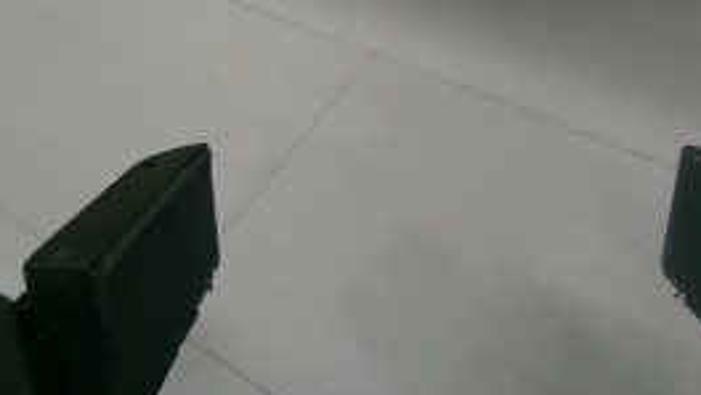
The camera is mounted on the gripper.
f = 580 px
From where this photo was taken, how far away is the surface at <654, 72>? 155 mm
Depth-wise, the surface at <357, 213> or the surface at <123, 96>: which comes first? The surface at <357, 213>
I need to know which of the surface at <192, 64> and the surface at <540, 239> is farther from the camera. The surface at <192, 64>
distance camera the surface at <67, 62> 182 mm
